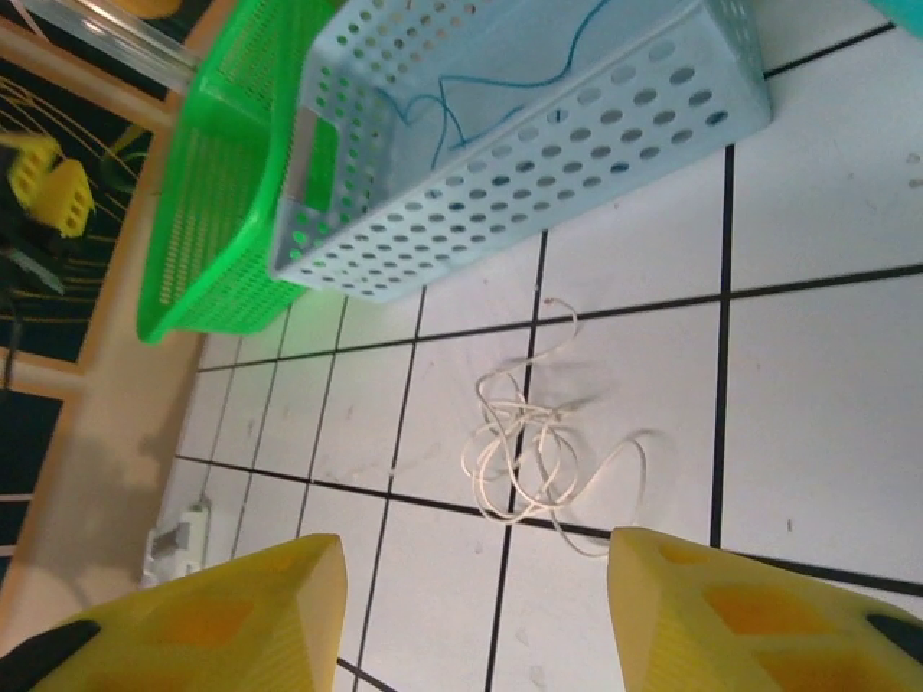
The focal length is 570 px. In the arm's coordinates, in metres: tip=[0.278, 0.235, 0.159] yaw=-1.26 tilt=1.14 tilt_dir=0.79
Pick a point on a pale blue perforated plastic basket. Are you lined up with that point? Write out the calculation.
Pale blue perforated plastic basket: pixel (577, 160)
Where the gripper would land if it went straight down: (791, 597)
Gap right in the image ≈ -0.027 m
Gap up in the image ≈ 0.179 m
Image right, in the arm's axes = (cos(yaw), sin(yaw)) = (cos(-1.26), sin(-1.26)) = (0.306, -0.952)
Image up, in the arm's axes = (-sin(yaw), cos(yaw)) = (0.952, 0.306)
Move = gap right * image right + gap up * image up = -0.027 * (0.306, -0.952) + 0.179 * (0.952, 0.306) = (0.162, 0.080) m
New position = tip + move = (0.278, 0.235) + (0.162, 0.080) = (0.440, 0.315) m
Length of the move = sqrt(0.162^2 + 0.080^2) = 0.181 m
Lined up (within 0.02 m)? 0.181 >= 0.02, so no
